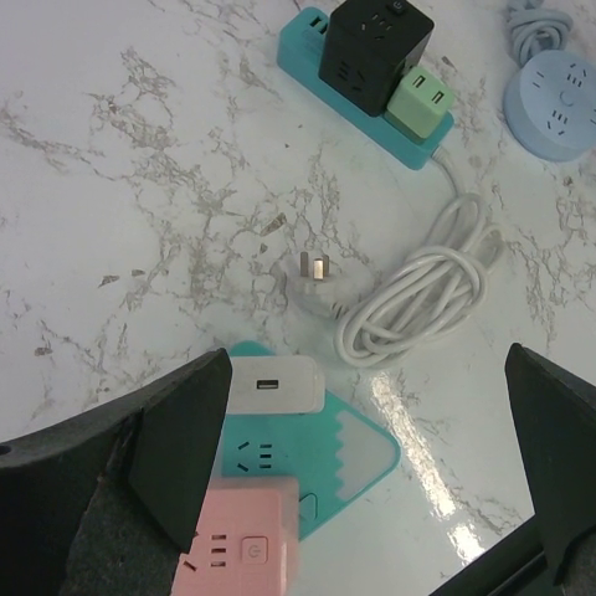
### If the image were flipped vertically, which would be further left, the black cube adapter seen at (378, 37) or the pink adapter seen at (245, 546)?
the pink adapter

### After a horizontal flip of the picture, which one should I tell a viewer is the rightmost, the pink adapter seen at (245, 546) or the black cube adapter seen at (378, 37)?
the pink adapter

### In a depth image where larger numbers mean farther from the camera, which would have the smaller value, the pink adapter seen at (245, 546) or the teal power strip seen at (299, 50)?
the pink adapter

